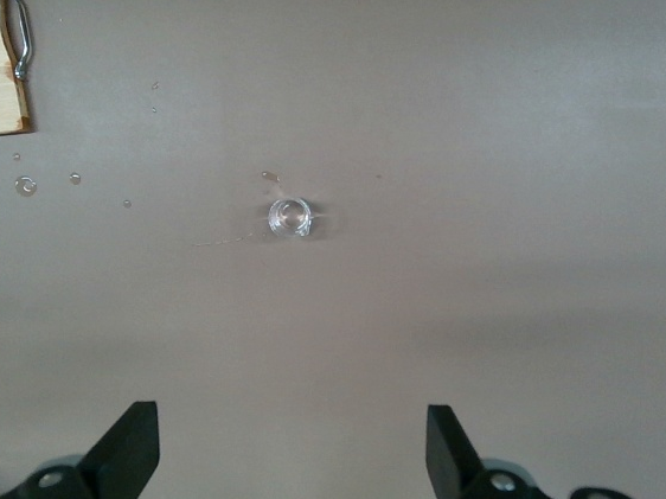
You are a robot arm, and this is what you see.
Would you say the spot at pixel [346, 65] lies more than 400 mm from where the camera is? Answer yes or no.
Yes.
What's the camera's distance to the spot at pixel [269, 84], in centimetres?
Approx. 55.5 cm.
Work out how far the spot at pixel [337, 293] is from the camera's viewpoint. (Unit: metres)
Approx. 0.599 m.
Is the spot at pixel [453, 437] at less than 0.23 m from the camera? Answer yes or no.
Yes.
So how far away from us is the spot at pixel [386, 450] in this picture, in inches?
Approx. 25.1 in.
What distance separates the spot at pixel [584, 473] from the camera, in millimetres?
Approx. 644 mm.
